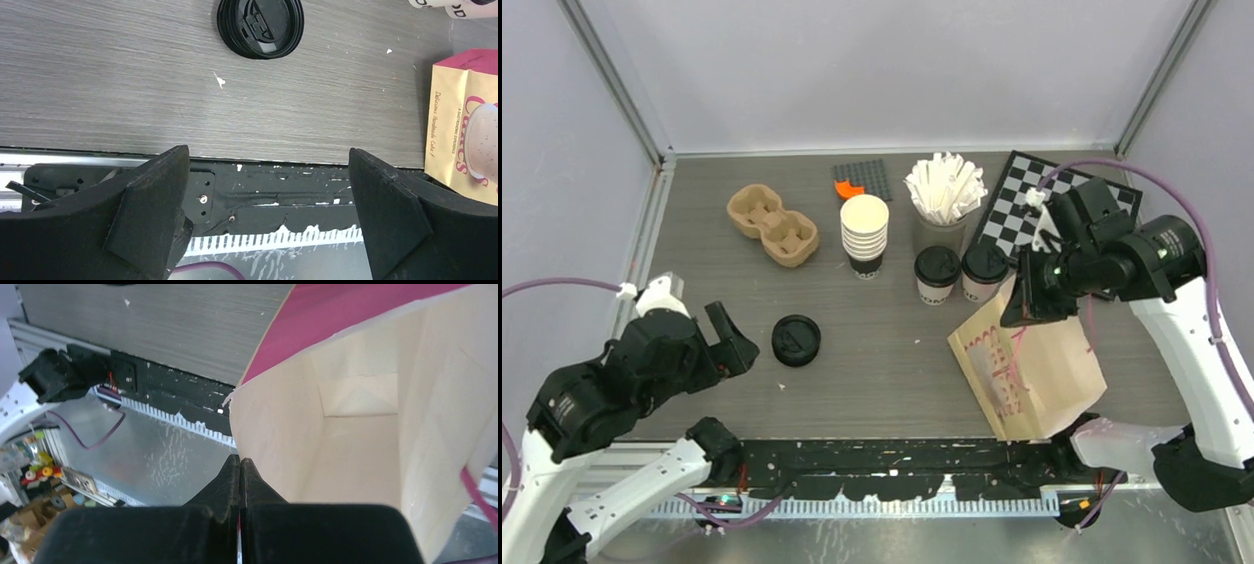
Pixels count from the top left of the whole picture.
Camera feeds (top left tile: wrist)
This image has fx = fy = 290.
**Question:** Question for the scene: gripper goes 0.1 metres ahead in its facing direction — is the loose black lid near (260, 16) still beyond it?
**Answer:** yes

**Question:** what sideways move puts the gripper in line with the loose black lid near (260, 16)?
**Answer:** left 1.2 centimetres

